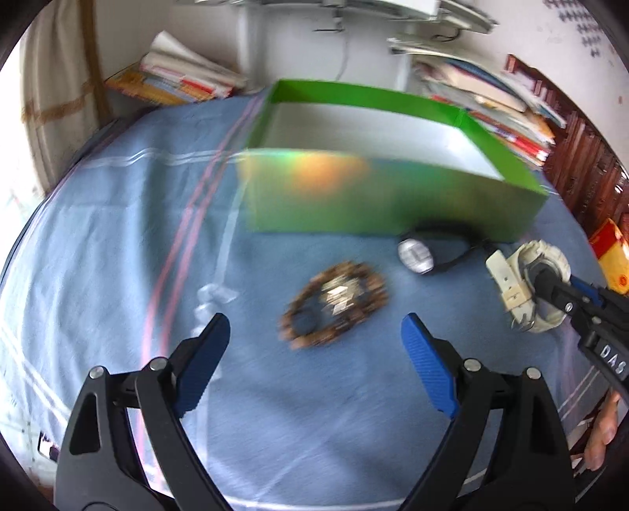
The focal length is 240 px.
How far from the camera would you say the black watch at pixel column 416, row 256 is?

Approximately 0.164 metres.

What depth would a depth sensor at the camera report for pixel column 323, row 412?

Pixel column 323, row 412 sits about 0.112 metres away.

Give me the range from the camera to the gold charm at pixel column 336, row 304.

Somewhere near 0.147 metres.

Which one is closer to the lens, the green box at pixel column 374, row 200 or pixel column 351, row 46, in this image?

That's the green box at pixel column 374, row 200.

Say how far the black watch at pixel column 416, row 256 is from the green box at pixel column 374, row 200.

It comes to 0.050 metres.

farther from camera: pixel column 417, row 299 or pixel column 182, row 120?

Pixel column 182, row 120 is farther.

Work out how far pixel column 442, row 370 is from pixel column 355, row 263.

It comes to 0.113 metres.

